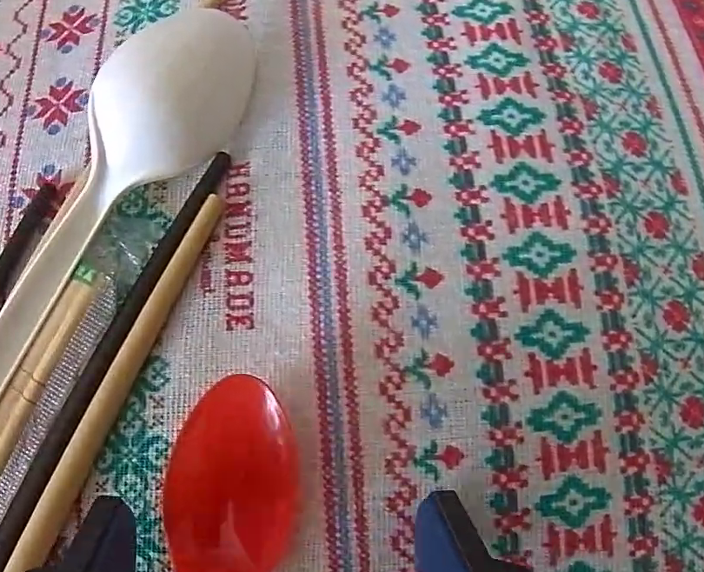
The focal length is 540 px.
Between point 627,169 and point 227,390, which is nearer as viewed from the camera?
point 227,390

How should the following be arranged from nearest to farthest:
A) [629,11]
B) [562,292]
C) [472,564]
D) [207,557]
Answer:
1. [472,564]
2. [207,557]
3. [562,292]
4. [629,11]

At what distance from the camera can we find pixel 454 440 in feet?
0.422

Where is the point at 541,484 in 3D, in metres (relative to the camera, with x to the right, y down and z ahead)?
(0.040, 0.040, 0.125)

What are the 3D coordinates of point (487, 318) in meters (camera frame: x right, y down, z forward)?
(0.029, 0.007, 0.137)

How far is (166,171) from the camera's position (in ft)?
0.455

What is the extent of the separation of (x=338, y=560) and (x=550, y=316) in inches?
2.69

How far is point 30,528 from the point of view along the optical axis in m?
0.119

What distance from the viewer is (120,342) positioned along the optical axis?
0.438ft

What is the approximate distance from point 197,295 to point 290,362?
2.5 cm

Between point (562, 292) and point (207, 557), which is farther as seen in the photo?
point (562, 292)

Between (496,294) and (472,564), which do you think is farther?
(496,294)

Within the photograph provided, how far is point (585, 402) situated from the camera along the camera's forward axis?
131 millimetres

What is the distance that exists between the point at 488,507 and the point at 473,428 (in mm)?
17

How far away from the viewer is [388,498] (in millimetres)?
125

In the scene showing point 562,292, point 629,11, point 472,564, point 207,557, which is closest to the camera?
point 472,564

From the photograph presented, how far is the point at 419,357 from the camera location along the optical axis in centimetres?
13.4

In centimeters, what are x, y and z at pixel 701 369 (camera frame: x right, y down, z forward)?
(8.0, 1.7, 13.1)

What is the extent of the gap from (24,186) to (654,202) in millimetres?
157

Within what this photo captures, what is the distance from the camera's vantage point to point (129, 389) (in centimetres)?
13.1

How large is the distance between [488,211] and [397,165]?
23 millimetres

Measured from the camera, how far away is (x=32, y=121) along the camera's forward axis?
15.5 centimetres

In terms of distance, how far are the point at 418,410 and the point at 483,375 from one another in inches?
0.62
